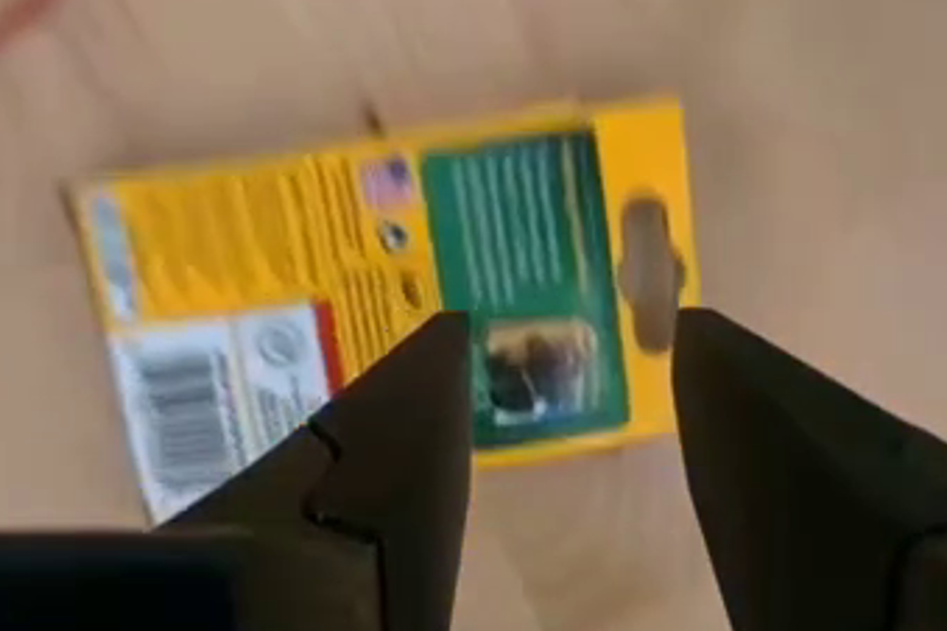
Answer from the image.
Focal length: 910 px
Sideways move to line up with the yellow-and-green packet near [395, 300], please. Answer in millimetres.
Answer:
Roughly 28 millimetres left for the yellow-and-green packet near [395, 300].
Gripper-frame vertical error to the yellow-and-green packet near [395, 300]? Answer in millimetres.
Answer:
The up/down offset of the yellow-and-green packet near [395, 300] from the tool axis, in the tool frame, is 28 millimetres down.
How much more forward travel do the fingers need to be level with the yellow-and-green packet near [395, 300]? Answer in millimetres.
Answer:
65 millimetres from the fingertips.
